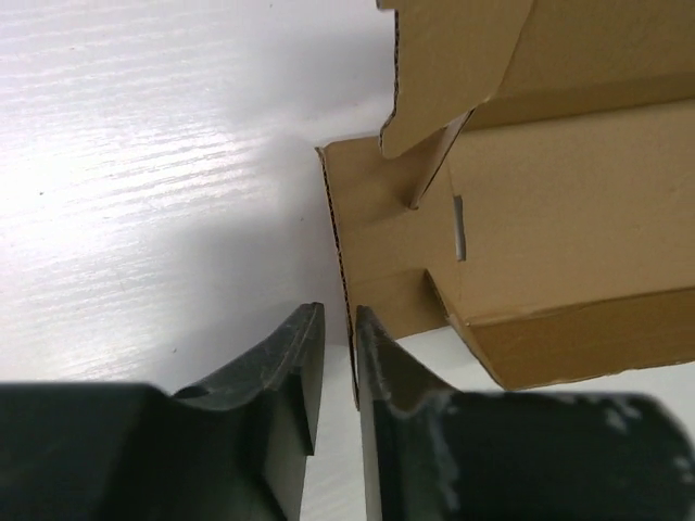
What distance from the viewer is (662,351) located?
0.170 meters

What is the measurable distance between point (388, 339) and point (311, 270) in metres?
0.078

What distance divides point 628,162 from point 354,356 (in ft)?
0.509

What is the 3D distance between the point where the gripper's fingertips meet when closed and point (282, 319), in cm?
3.8

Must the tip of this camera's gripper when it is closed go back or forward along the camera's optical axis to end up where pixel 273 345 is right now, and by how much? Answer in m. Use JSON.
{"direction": "back", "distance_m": 0.048}

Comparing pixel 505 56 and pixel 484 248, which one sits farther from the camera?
pixel 484 248

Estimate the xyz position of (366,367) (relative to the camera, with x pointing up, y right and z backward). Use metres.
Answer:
(-0.022, 0.003, -0.092)

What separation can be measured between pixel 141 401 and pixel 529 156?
19.3 centimetres

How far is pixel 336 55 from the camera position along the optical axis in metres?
0.173

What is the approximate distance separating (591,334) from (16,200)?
0.752 feet

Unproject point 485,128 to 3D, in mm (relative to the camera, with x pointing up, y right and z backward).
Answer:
(60, 59, -186)

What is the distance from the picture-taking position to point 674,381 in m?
0.258

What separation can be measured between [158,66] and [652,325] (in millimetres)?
228

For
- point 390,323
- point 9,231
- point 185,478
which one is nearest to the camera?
point 185,478

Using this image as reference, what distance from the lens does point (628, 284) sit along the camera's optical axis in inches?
8.07

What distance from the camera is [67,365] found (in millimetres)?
154

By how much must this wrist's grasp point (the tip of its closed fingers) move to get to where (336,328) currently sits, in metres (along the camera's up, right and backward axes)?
(-0.011, -0.002, -0.036)

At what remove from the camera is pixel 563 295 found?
0.663ft

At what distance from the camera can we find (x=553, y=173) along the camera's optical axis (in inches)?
7.59

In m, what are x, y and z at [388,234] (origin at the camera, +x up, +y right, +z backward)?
(0.013, 0.015, -0.183)

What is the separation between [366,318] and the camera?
0.408 ft

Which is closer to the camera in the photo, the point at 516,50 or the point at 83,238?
the point at 516,50

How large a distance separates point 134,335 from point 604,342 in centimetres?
19.1

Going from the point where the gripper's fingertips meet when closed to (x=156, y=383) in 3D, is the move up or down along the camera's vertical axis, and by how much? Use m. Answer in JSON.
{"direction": "down", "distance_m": 0.030}

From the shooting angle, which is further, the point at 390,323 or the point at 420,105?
the point at 390,323

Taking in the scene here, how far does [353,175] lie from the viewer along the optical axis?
0.584 feet

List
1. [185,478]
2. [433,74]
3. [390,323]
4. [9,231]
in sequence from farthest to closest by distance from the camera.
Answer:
[390,323], [9,231], [433,74], [185,478]
